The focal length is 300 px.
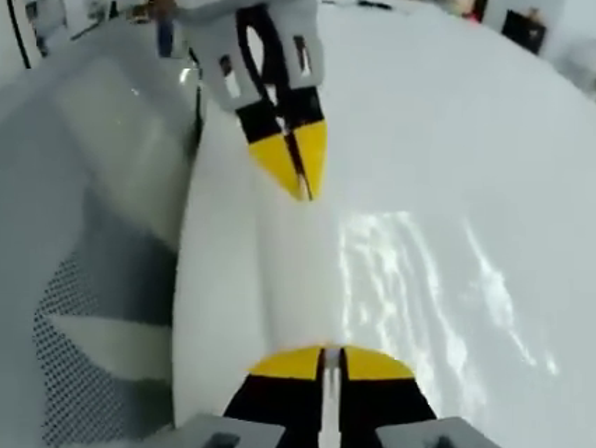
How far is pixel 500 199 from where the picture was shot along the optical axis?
0.874 feet

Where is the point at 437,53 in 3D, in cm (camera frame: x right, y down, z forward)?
(33.6, -41.8, 58.3)

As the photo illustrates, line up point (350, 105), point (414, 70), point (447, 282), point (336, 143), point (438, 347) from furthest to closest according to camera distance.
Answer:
point (414, 70) > point (350, 105) > point (336, 143) > point (447, 282) > point (438, 347)

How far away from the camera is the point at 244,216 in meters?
0.245

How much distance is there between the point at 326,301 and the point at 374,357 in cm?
10.2

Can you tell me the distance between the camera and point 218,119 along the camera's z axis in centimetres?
33.8

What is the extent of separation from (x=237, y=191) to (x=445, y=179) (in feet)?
0.692

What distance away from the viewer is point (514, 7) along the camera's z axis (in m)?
1.582

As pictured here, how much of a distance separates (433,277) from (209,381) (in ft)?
0.578

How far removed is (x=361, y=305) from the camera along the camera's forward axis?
7.74 inches

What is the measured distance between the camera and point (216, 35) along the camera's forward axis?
4.44 inches

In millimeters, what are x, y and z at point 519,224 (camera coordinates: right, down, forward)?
(227, 5, 243)

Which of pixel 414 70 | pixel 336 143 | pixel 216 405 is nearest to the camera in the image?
pixel 216 405

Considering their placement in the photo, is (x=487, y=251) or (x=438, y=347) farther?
(x=487, y=251)

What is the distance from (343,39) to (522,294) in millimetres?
626

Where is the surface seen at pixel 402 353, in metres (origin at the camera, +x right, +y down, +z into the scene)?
(0.066, 0.087, 0.174)

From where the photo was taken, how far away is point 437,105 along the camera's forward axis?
391mm

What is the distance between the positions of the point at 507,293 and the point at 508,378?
0.246 feet

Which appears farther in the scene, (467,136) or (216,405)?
(467,136)

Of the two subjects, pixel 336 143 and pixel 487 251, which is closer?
pixel 487 251

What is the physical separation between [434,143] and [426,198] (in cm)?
10.2

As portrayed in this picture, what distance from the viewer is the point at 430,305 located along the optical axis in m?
0.195

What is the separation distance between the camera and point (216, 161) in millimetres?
287
